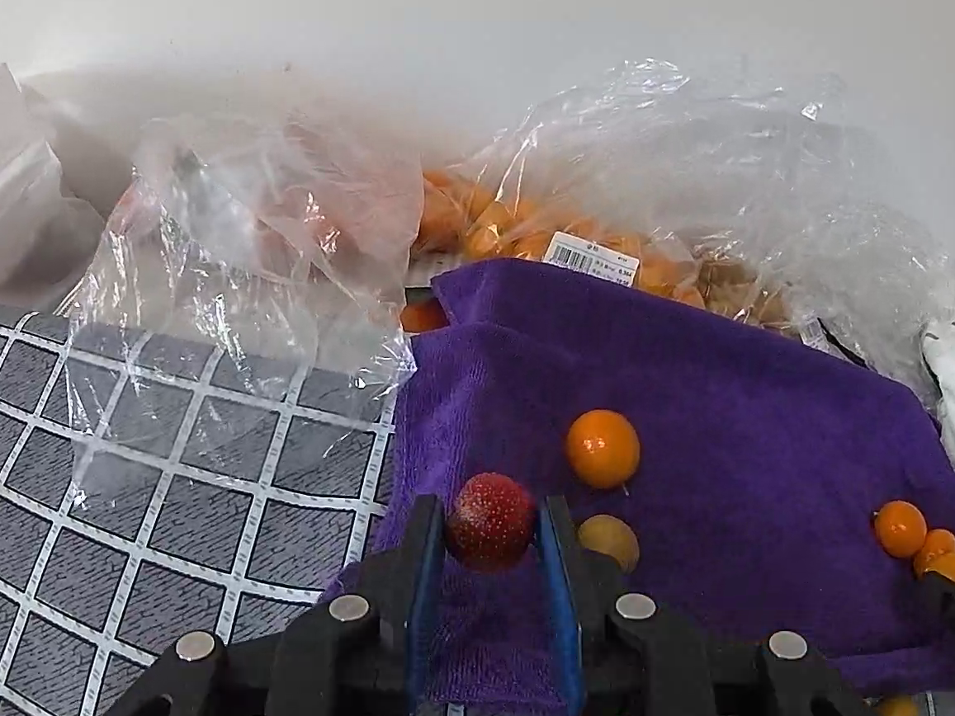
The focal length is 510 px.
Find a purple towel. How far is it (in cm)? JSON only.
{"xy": [774, 448], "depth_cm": 25.7}
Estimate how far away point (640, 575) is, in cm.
18.7
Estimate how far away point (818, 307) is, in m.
0.31
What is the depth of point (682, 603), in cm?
18.1
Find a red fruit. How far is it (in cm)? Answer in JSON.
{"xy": [489, 525], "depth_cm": 11.0}
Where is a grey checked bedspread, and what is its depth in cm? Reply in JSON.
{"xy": [164, 522], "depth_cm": 16.2}
